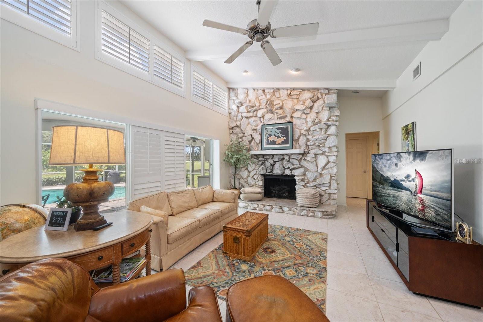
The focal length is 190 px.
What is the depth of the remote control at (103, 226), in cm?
143.6
